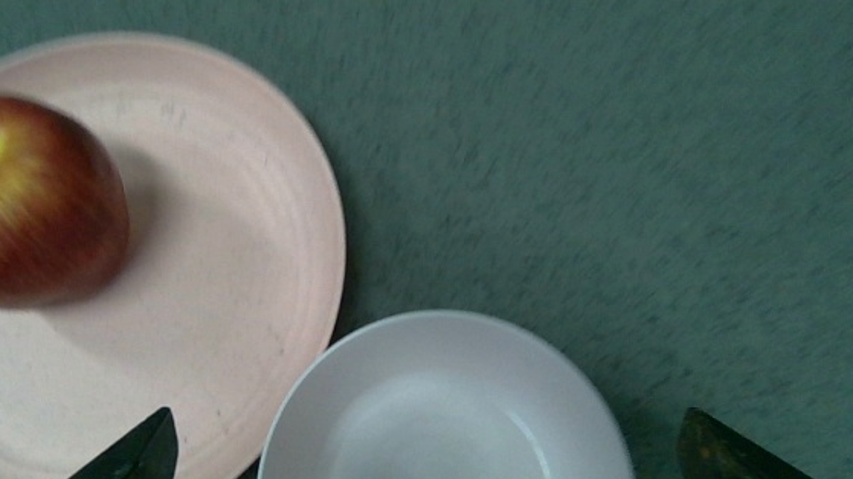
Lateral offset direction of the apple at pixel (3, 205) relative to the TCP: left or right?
left
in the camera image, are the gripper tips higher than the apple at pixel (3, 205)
no
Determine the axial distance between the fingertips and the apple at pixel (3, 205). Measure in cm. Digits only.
11.2
